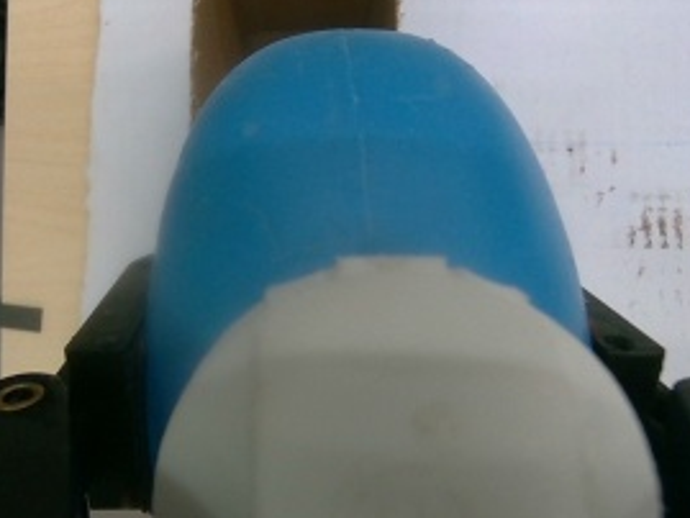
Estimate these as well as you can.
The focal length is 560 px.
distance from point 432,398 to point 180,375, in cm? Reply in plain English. It comes to 4 centimeters.
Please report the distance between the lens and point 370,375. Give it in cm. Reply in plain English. Roughly 6 centimeters from the viewpoint.
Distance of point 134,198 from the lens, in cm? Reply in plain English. It's 43 centimeters away.
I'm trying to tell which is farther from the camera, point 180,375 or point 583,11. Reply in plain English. Point 583,11, by depth.
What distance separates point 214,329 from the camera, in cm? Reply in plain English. Somewhere near 8 centimeters.
